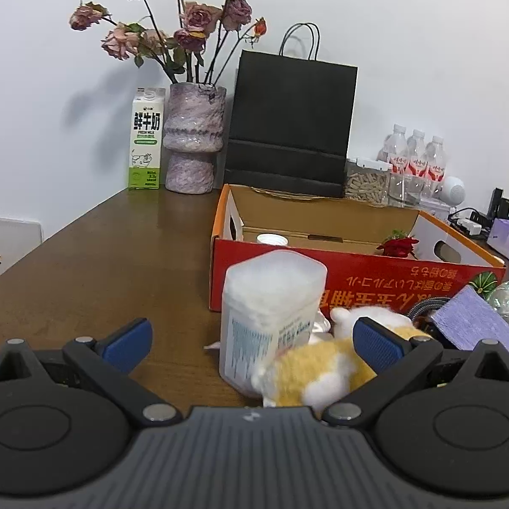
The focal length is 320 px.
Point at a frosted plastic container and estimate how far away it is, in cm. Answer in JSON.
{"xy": [273, 292], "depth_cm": 17.4}
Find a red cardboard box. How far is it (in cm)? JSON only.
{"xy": [339, 232], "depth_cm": 49.1}
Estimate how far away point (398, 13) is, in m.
0.603
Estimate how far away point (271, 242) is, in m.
0.413
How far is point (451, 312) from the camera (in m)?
0.234
